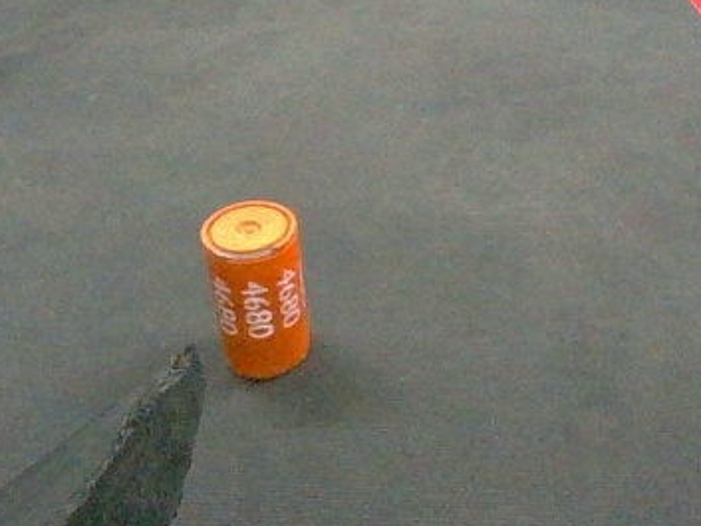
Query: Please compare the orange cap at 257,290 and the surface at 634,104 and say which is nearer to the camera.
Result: The orange cap at 257,290.
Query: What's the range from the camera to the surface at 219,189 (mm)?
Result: 579mm.
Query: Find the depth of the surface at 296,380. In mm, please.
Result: 416mm.
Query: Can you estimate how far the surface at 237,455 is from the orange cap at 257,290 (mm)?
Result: 76mm.
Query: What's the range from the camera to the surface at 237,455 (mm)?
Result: 379mm.
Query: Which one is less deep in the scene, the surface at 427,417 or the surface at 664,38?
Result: The surface at 427,417.
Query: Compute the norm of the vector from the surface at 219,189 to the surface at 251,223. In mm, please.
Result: 198mm.
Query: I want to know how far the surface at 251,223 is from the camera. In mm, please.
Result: 390mm.
